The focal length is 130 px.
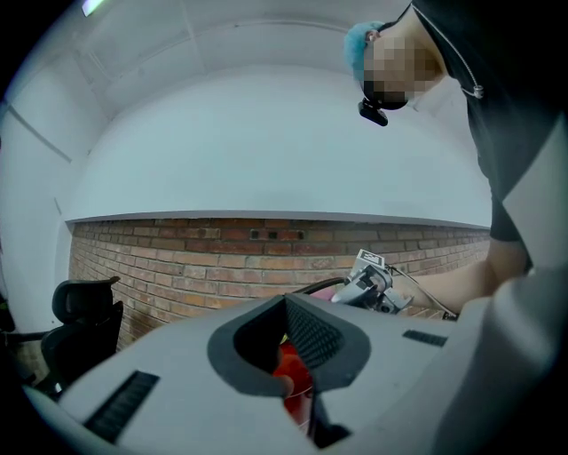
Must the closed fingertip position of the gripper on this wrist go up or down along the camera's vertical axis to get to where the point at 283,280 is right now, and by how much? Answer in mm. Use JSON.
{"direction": "down", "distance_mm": 157}

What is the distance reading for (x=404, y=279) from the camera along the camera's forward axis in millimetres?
523

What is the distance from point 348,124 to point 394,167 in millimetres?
321

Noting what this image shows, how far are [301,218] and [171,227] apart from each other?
2.047 feet

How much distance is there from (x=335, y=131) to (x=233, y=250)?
0.724 meters

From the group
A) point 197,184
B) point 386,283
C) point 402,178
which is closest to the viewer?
point 386,283

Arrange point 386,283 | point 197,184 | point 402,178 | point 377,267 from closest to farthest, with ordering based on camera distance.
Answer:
1. point 386,283
2. point 377,267
3. point 197,184
4. point 402,178

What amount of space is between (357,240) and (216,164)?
68.0 centimetres

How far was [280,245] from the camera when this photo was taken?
55.1cm

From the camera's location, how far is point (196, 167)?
46.3 cm

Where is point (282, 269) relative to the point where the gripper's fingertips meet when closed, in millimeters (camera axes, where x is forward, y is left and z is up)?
(417, 12, -115)

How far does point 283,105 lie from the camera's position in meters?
0.575

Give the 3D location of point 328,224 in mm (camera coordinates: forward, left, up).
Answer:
(583, -202, 16)

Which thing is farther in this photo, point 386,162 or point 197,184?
point 386,162

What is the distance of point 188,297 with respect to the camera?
1.557 feet

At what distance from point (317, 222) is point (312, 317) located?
0.539 m

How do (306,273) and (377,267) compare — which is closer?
(377,267)

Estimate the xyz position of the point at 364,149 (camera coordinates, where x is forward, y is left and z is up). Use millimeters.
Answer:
(521, -377, 367)

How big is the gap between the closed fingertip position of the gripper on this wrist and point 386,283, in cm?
23.5

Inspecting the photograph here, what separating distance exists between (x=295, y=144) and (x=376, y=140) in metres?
0.456

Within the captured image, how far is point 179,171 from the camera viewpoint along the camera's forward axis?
46.0cm

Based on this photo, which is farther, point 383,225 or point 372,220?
point 383,225

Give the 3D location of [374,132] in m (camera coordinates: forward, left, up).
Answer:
(0.563, -0.497, 0.524)

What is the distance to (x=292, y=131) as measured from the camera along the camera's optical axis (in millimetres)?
520

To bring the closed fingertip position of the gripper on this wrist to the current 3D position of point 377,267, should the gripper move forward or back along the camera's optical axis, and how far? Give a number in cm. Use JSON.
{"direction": "forward", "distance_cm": 13.8}

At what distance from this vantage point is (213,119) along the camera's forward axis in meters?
0.536

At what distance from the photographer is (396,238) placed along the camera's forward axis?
1.894 feet
